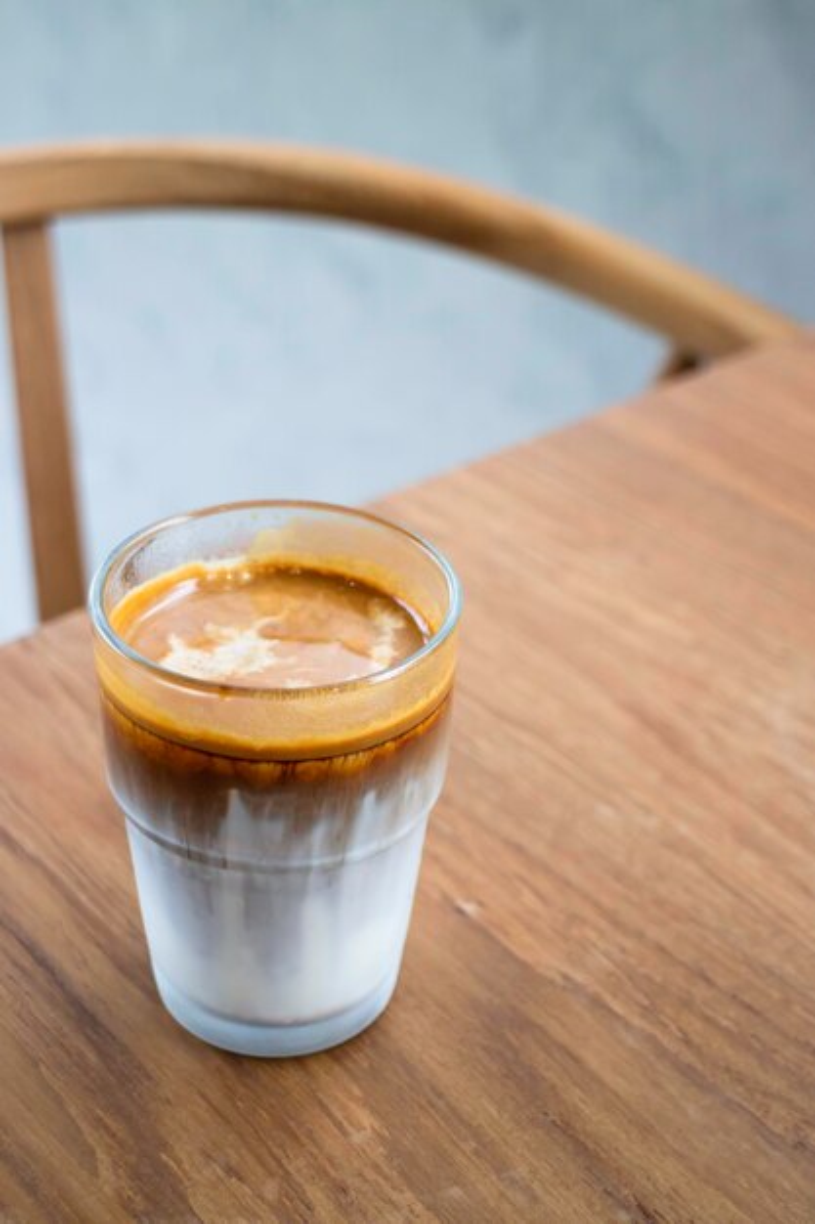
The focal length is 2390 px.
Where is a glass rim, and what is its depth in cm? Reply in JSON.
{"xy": [249, 689], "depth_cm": 52.0}
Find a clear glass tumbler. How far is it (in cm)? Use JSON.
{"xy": [278, 788], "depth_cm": 53.3}
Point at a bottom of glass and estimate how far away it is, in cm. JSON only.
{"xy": [274, 1033], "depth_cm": 57.6}
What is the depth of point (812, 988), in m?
0.61
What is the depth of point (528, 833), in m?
0.65
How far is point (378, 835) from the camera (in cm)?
55.4
